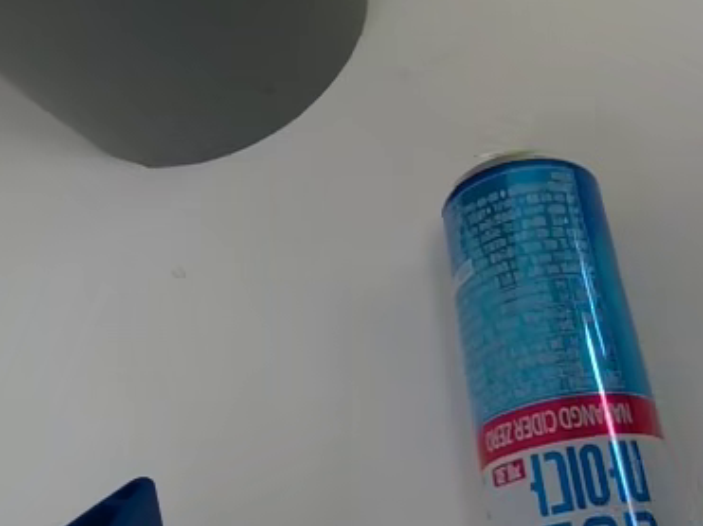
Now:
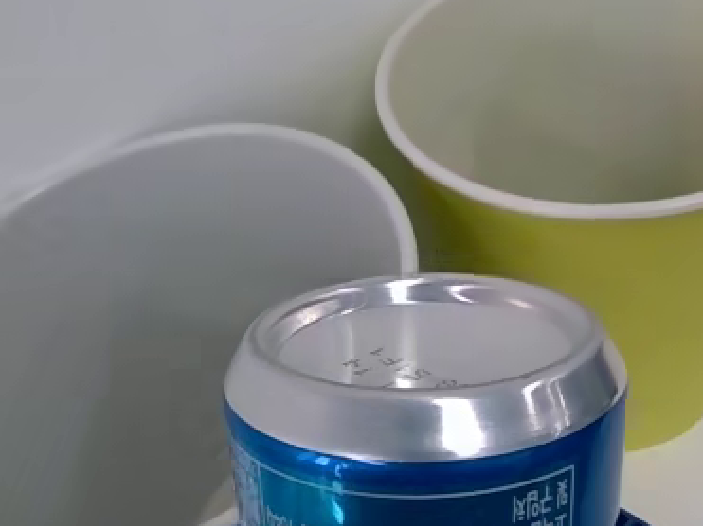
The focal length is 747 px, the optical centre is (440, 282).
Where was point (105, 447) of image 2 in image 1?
out of view
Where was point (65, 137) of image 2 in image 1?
out of view
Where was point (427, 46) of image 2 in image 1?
out of view
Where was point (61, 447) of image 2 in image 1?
out of view
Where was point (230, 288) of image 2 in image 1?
out of view
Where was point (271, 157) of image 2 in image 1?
out of view
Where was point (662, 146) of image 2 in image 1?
out of view
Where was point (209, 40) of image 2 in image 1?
out of view
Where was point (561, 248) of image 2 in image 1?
out of view
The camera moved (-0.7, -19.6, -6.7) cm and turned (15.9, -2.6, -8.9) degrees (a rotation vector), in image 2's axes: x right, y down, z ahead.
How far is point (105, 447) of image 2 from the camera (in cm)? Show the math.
Match in image 1: out of view, so can't triangulate
Estimated depth ≈ 37.1 cm
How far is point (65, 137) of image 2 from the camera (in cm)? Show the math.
Match in image 1: out of view, so can't triangulate
Estimated depth ≈ 32.7 cm
